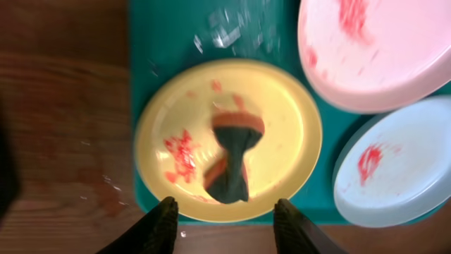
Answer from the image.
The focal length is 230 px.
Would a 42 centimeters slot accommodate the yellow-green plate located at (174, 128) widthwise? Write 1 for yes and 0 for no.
1
